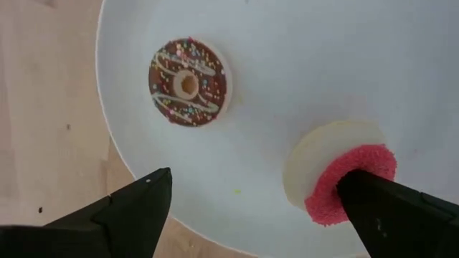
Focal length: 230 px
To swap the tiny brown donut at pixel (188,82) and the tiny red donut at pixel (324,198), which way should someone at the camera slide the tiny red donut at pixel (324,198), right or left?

left

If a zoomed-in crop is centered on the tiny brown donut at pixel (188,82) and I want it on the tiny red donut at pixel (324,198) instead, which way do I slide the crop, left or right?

right

